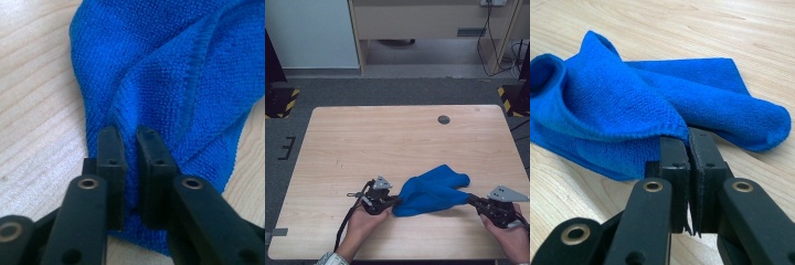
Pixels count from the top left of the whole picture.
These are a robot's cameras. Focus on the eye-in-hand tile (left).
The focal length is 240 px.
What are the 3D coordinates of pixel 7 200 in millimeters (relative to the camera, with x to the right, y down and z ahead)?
(-53, 29, 95)

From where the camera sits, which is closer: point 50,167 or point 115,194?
point 115,194

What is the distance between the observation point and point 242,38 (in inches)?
4.78

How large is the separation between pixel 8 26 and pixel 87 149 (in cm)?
9.2

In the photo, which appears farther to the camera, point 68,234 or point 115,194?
point 115,194

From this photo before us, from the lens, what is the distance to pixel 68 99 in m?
0.126

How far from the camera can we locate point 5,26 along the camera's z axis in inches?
5.27

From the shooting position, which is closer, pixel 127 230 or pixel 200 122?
pixel 127 230

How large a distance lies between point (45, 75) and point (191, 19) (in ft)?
0.260

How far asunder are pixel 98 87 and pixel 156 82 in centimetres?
2.4

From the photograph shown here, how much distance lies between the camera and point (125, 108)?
99 millimetres

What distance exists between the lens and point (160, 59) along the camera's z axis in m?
0.101

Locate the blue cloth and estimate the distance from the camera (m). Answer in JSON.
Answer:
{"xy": [177, 66], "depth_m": 0.101}

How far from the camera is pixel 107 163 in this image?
0.244ft

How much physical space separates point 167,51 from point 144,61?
10mm

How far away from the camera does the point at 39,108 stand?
0.387 ft

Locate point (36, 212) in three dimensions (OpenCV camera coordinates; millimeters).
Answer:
(-40, 34, 97)

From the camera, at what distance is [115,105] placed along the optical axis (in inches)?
3.89
